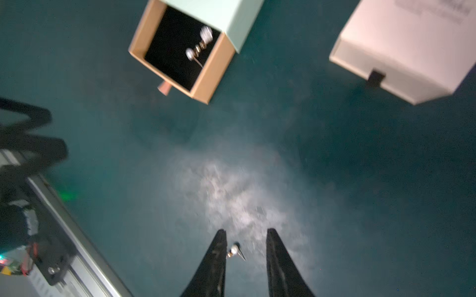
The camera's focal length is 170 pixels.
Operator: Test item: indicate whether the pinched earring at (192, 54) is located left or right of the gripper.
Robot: Left, judging by the image.
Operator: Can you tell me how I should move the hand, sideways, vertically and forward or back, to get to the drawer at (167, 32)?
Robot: That's 8.7 cm left, 11.2 cm up and 16.1 cm forward.
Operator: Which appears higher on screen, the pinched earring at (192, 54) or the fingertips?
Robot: In the image, the pinched earring at (192, 54) appears higher than the fingertips.
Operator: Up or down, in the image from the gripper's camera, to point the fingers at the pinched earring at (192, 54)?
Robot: Shift up.
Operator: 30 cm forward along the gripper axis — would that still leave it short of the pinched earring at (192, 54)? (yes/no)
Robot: no
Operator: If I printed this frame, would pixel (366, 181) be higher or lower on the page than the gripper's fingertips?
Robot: In the frame, pixel (366, 181) appears higher than the gripper's fingertips.
